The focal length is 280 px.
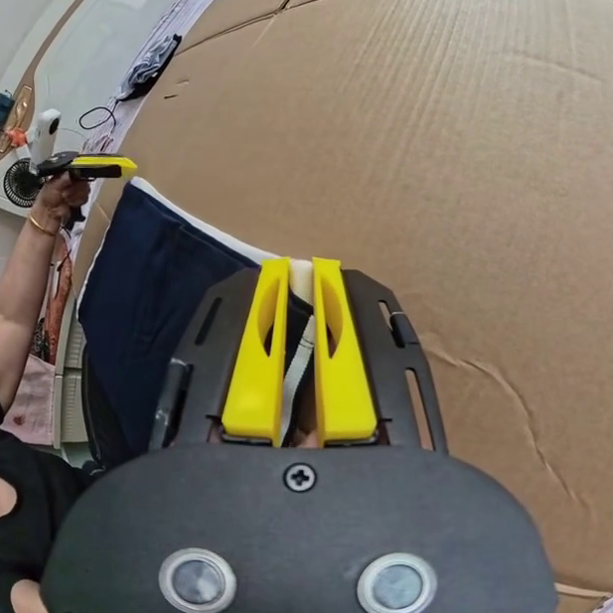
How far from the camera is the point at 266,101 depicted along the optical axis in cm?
35.8

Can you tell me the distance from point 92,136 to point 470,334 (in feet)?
6.681

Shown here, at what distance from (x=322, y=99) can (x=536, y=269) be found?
31.1 cm

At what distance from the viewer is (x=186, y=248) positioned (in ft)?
1.161

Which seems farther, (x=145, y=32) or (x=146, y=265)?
(x=145, y=32)

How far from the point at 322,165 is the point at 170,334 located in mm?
301

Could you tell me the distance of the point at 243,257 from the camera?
293 mm

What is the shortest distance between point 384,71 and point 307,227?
8.49 inches

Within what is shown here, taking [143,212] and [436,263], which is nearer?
[436,263]

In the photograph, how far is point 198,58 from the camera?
57.5cm

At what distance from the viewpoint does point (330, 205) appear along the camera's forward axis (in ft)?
0.896

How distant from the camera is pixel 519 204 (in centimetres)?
17.3

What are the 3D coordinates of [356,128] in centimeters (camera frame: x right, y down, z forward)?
(5.7, -19.2, 26.5)

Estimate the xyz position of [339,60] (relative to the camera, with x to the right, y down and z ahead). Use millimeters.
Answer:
(50, -335, 289)

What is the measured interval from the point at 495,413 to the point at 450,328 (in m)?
0.073

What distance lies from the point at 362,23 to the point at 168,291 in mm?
500

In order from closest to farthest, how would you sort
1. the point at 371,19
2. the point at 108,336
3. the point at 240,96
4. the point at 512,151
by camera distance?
the point at 512,151
the point at 371,19
the point at 240,96
the point at 108,336

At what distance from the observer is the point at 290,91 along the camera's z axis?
1.089ft

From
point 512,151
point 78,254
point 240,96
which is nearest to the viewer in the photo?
point 512,151

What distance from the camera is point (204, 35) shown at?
0.606m

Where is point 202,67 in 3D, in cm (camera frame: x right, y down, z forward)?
(-28.1, -63.1, 53.8)

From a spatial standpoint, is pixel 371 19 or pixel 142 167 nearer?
pixel 371 19

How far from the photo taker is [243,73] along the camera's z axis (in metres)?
0.412
